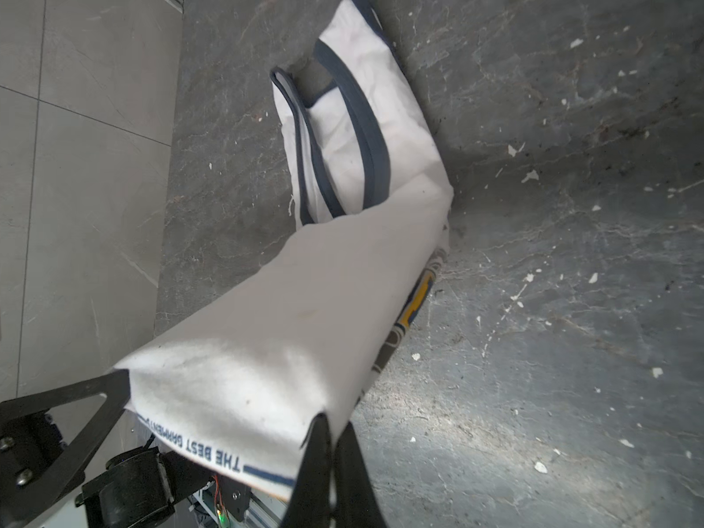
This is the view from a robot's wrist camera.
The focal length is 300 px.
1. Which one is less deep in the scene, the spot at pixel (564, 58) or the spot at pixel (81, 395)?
spot at pixel (81, 395)
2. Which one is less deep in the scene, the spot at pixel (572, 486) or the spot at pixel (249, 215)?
spot at pixel (572, 486)
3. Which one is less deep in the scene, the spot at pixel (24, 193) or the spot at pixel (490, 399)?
spot at pixel (490, 399)
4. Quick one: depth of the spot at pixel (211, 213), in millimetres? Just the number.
471
